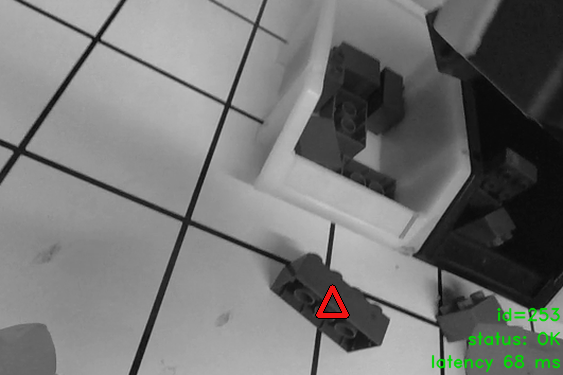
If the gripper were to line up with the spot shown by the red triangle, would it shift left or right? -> right
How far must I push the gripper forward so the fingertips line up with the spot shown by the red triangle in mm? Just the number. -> 114
